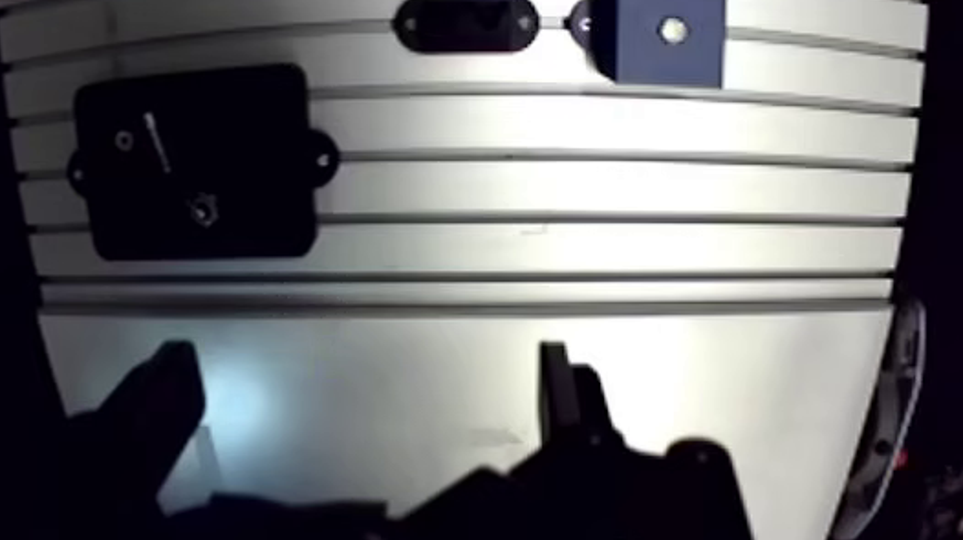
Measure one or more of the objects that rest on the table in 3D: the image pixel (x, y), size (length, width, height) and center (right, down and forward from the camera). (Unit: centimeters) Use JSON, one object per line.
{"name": "black rectangular plate", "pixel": [222, 163], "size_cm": [22.5, 15.0, 1.6], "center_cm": [-22.5, -8.2, 52.0]}

